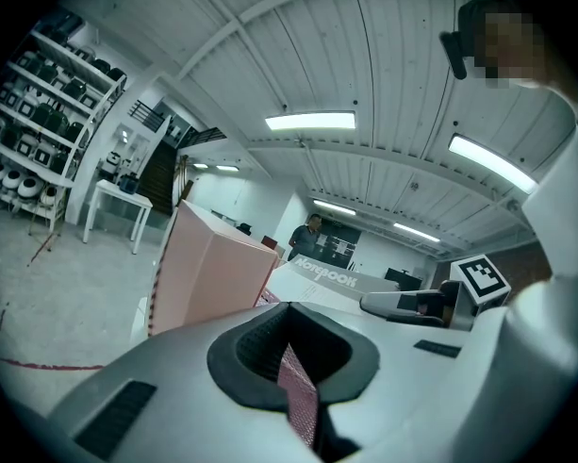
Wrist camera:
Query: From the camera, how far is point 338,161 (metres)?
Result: 2.487 m
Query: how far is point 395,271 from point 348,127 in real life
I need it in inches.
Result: 173.3 in
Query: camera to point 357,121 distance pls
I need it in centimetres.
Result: 148.1 cm
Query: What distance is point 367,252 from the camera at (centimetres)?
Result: 419.0 cm
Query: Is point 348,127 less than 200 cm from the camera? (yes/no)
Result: yes
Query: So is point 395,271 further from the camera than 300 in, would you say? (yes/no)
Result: no
